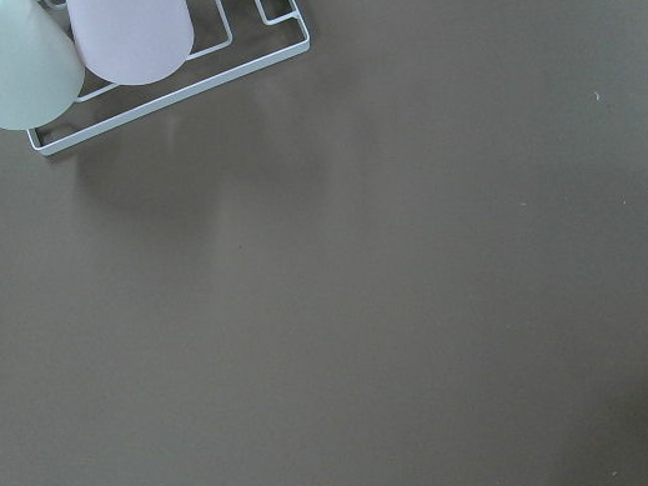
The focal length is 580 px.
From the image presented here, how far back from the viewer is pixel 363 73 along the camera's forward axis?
0.453 metres

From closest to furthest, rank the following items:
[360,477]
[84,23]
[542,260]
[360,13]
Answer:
[84,23] → [360,477] → [542,260] → [360,13]

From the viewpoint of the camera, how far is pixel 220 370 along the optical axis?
16.33 inches

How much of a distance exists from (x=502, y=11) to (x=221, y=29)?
0.733ft

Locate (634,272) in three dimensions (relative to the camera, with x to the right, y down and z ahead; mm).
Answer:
(225, 22, 432)

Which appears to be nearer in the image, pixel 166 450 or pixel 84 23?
pixel 84 23

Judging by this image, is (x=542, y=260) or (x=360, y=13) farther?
(x=360, y=13)

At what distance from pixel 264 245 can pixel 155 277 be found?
0.274 feet

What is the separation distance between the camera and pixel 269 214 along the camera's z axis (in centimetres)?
43.3

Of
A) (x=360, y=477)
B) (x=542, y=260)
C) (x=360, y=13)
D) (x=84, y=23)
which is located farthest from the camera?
(x=360, y=13)

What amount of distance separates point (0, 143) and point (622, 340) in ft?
1.594

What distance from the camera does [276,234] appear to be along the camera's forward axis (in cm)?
43.1

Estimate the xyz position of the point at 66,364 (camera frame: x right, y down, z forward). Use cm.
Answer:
(-18.5, 8.7, 41.3)

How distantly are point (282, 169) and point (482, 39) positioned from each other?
0.189 m

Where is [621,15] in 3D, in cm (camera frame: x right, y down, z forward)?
(23.5, -18.0, 46.4)

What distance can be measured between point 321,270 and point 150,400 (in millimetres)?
153

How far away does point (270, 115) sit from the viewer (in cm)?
44.6

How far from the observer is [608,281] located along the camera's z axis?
0.430 metres

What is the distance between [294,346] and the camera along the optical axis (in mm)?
419

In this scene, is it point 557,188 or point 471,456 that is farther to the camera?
point 557,188

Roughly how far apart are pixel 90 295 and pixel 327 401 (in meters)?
0.189

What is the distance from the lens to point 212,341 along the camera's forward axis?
1.371 ft

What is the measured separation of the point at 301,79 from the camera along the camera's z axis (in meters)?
0.451
